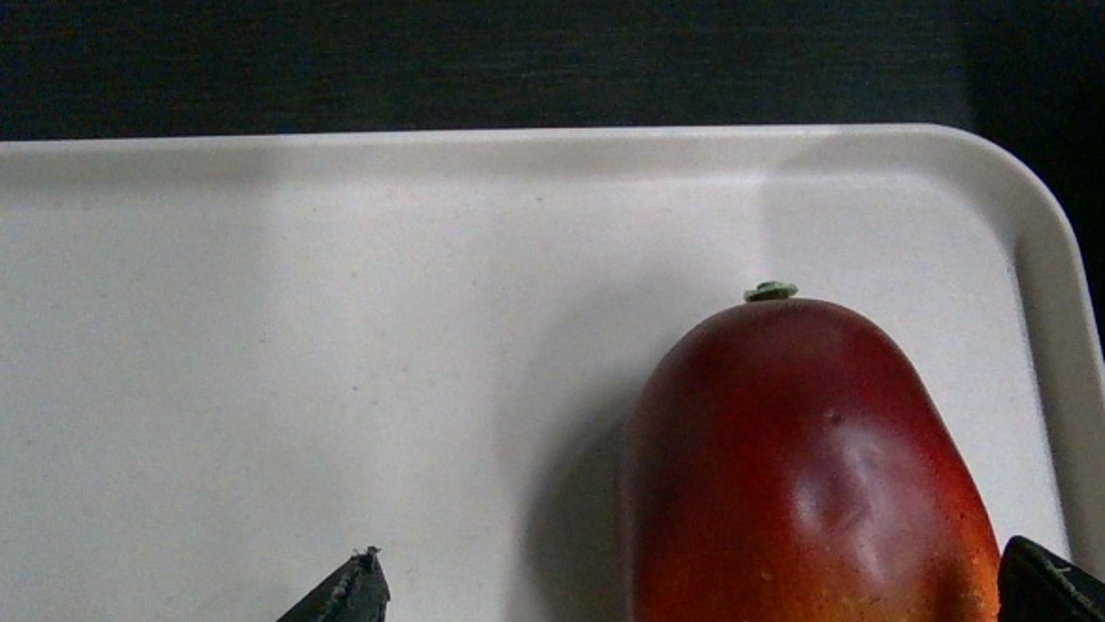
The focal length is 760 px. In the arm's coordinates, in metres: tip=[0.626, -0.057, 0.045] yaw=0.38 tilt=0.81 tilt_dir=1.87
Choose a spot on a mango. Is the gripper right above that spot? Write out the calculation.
Mango: pixel (830, 594)
Going straight down, the gripper lands at: (676, 577)
Error right in the image ≈ 0.019 m
Error up in the image ≈ -0.003 m
Image right, in the arm's axes = (cos(yaw), sin(yaw)) = (cos(0.38), sin(0.38)) = (0.929, 0.371)
Image up, in the arm's axes = (-sin(yaw), cos(yaw)) = (-0.371, 0.929)
Move = error right × image right + error up × image up = 0.019 × (0.929, 0.371) + (-0.003) × (-0.371, 0.929) = (0.019, 0.004) m
New position = tip + move = (0.626, -0.057) + (0.019, 0.004) = (0.645, -0.053) m
Distance to move = √(0.019² + 0.004²) = 0.019 m
Lined up (within 0.02 m)? 0.019 < 0.02, so yes
